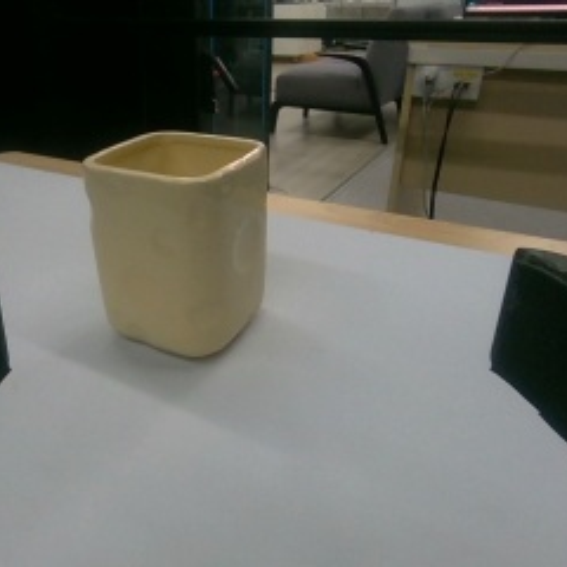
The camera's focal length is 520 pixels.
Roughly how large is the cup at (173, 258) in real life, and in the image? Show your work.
Physical span ~ 13.6 cm
Opposite edges: (171, 352), (176, 133)
Apparent span = sqrt((176 - 171)**2 + (352 - 133)**2) = 219 px
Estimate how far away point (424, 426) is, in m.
0.248
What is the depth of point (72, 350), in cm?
31.3
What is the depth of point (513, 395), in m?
0.263
